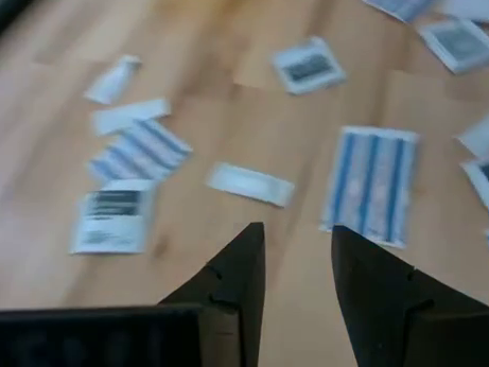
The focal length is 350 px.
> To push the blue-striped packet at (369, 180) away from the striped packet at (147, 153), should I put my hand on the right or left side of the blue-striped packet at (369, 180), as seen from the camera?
Left
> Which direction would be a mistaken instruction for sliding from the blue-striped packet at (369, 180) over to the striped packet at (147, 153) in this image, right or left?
Right
